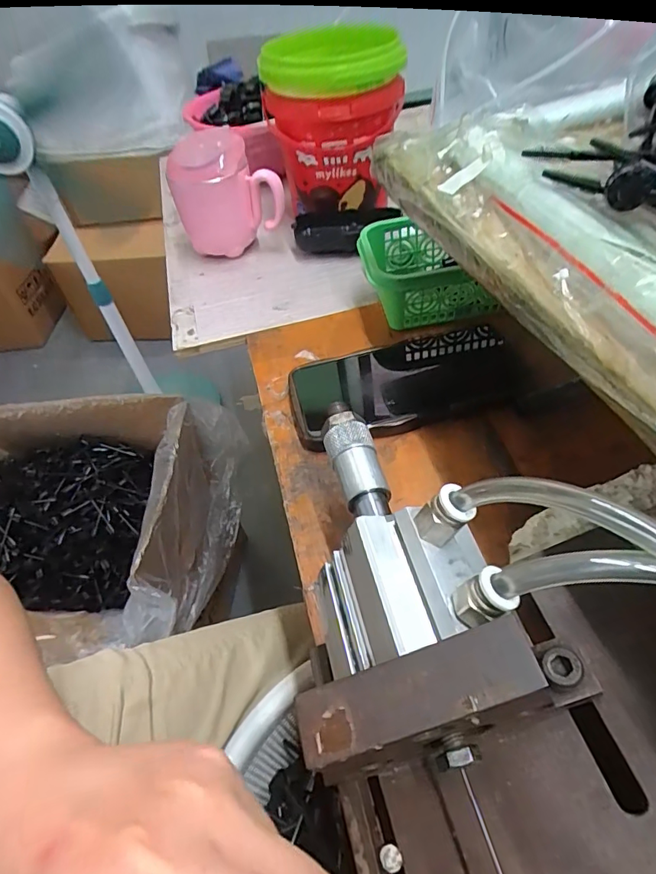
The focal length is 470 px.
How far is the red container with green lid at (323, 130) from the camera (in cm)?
47.9
